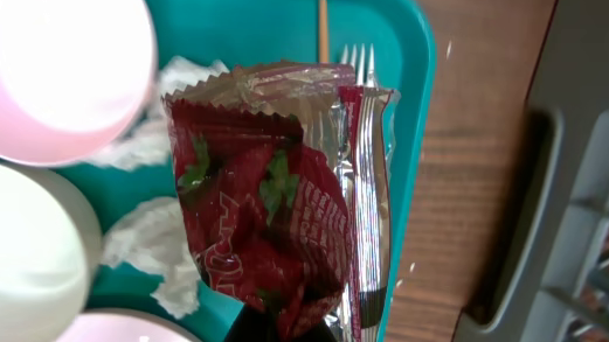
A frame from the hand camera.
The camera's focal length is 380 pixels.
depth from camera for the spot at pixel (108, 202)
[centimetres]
Approximately 24.3 cm.
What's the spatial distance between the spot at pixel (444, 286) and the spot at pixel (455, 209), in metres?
Approximately 0.059 m.
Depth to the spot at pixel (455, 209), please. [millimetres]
Approximately 270 mm.
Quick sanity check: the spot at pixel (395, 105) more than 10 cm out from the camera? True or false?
True.
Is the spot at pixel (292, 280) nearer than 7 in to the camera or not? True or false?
True.
